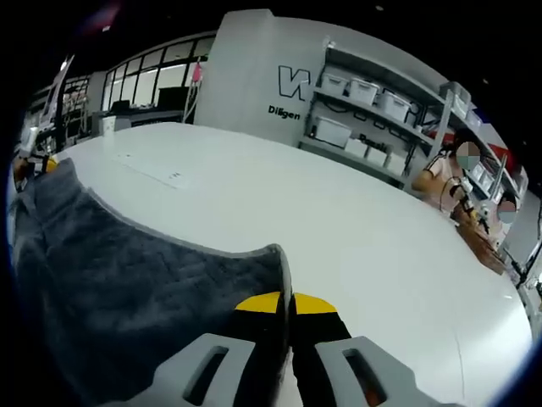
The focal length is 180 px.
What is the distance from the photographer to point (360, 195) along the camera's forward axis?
1.425ft

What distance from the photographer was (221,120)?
2368 mm

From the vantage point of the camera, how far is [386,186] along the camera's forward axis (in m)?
0.672

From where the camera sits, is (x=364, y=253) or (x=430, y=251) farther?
(x=430, y=251)

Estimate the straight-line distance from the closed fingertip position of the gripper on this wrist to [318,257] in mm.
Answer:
78

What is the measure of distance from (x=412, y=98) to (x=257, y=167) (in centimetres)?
265.9

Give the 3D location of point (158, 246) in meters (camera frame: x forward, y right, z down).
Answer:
(0.142, -0.117, 0.034)

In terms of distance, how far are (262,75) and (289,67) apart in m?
0.399

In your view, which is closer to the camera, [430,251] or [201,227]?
[201,227]

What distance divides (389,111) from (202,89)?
2.580m

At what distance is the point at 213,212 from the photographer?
21.9 cm

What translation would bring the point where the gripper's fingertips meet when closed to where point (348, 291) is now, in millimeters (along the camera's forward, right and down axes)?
(33, 58, 26)

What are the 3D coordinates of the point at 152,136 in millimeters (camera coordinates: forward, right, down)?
(499, -472, -277)

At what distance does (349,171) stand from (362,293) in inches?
22.68

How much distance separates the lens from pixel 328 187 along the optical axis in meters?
0.415

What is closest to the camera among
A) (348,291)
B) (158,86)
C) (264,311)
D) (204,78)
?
(264,311)

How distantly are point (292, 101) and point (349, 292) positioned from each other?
248.7 centimetres

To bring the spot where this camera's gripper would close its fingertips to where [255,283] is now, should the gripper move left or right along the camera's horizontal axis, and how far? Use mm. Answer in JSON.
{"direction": "left", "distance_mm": 31}

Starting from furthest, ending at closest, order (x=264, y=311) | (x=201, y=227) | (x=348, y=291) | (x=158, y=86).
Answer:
(x=158, y=86)
(x=201, y=227)
(x=348, y=291)
(x=264, y=311)

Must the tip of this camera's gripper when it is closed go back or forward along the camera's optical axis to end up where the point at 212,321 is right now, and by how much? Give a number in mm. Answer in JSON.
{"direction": "back", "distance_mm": 31}

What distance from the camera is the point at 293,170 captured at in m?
0.462

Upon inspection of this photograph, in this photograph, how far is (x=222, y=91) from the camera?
214.7 centimetres

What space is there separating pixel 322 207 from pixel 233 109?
2.569m

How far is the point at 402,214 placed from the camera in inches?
16.18

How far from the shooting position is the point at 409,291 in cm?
17.2

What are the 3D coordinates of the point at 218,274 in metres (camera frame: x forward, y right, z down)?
(0.133, -0.050, 0.051)

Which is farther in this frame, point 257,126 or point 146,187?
point 257,126
